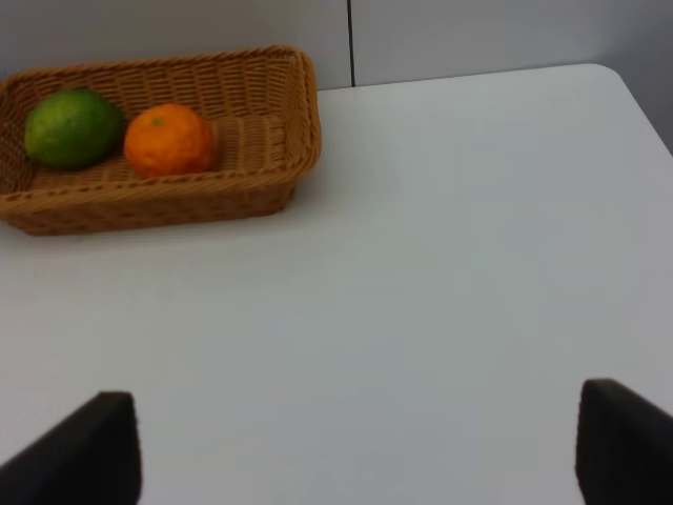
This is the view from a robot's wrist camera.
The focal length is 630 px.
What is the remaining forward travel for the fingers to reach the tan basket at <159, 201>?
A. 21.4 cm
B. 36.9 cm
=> B. 36.9 cm
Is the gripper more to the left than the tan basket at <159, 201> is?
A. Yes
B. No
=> B. No
